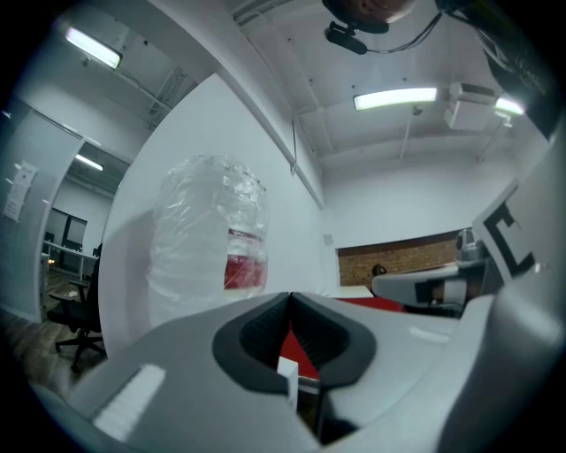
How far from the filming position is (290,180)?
3.832ft

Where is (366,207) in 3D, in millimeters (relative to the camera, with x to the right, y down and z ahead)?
(1336, -304, 1984)

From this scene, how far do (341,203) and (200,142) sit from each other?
2.21m

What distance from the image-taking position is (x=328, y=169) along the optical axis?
2436 millimetres

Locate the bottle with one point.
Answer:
(208,232)

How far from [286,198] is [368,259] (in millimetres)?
1770

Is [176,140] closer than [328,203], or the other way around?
[176,140]

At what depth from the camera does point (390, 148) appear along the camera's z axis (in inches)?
69.30

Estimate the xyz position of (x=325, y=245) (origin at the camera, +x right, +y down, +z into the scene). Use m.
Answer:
(0.663, 0.319, 2.108)

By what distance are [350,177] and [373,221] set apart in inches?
35.69

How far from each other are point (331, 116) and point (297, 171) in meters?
1.08

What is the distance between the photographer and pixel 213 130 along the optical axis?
1.526 feet

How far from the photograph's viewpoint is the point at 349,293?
1.43 metres

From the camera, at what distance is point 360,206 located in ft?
6.67

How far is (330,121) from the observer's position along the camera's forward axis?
5.142 feet

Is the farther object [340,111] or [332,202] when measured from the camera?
[332,202]

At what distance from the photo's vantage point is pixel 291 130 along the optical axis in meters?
1.27

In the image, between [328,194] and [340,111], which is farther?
[328,194]
